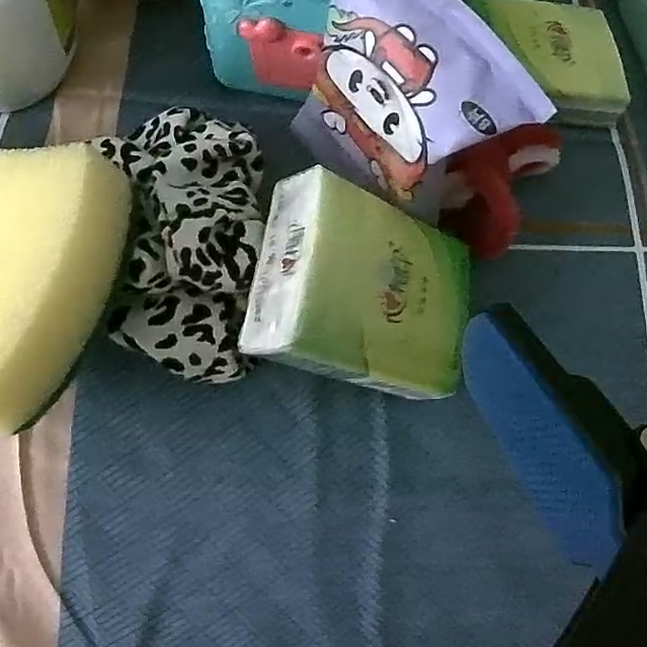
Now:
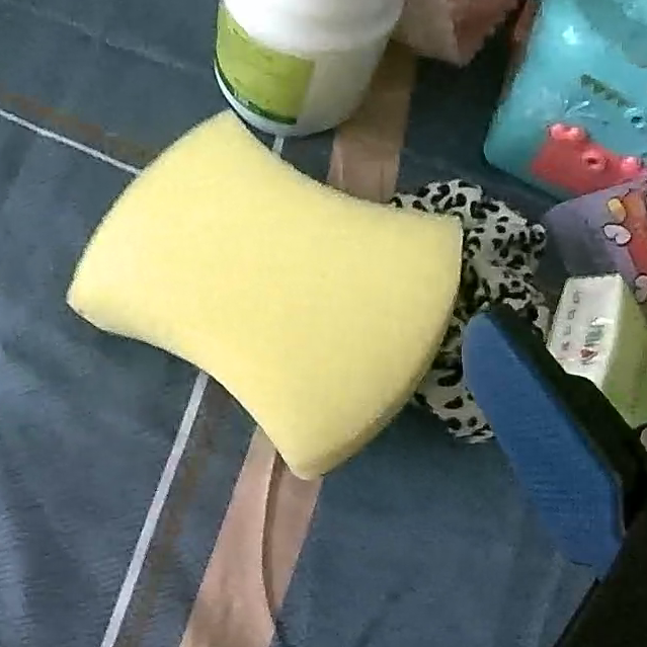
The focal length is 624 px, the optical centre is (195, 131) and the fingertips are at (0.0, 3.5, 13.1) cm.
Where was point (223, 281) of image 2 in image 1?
out of view
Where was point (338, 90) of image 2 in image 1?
[18, 53]
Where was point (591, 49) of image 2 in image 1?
out of view
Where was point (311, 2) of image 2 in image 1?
out of view
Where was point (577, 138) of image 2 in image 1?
[271, 30]
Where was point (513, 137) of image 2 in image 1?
[222, 49]
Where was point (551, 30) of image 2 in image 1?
out of view
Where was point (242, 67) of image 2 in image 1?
out of view
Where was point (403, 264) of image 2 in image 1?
[29, 203]
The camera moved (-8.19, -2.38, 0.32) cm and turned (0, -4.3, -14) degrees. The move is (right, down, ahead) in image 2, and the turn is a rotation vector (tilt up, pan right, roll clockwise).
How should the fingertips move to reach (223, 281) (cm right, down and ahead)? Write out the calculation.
Same point in image 1: out of view, so can't triangulate
Depth by eye ≈ 15.6 cm
Right of the camera = (x - centre x) × depth / focal length = (223 - 195) × 15.6 / 624 = 0.7 cm
Down from the camera = (y - centre y) × depth / focal length = (281 - 131) × 15.6 / 624 = 3.8 cm
Offset = (right, down, depth) - fingertips = (0.7, 3.8, 15.6) - (0.0, 3.5, 13.1) = (0.7, 0.3, 2.5) cm
Between the fingers? no
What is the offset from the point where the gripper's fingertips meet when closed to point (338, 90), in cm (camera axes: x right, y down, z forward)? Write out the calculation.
Same point in image 1: (18, 53)
Lens distortion: small
With the camera's turn undone = (18, 53) rotated by (0, 4.3, 14) degrees = (91, 20)
Parallax in x = 91 - 338 = -247 px
Pixels from centre = 91 - 195 = -104 px
Depth = (focal length × move right - pixels from centre × move ahead) / parallax = (624 × (-8.19) - (-104) × 0.32) / (-247) = (-5110.56 - (-33.28)) / (-247) = -5077.28 / (-247) = 20.6 cm
Right of the camera = (x - centre x) × depth / focal length = (338 - 195) × 20.6 / 624 = 4.7 cm
Down from the camera = (y - centre y) × depth / focal length = (90 - 131) × 20.6 / 624 = -1.4 cm
Offset = (right, down, depth) - fingertips = (4.7, -1.4, 20.6) - (0.0, 3.5, 13.1) = (4.7, -4.9, 7.5) cm
Between the fingers? no
